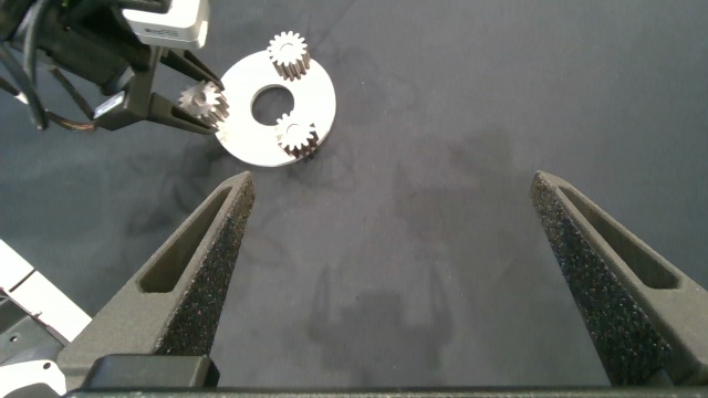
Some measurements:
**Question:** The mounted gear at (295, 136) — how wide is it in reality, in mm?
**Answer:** The width across the mounted gear at (295, 136) works out to 40 mm.

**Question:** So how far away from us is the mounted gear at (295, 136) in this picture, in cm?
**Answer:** The mounted gear at (295, 136) appears at a camera distance of 35.0 cm.

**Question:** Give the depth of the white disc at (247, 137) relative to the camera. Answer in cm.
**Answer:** The white disc at (247, 137) sits 38.3 cm from the camera.

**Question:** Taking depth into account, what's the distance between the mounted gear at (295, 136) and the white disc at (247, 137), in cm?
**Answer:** The mounted gear at (295, 136) and the white disc at (247, 137) sit about 6.7 cm from each other.

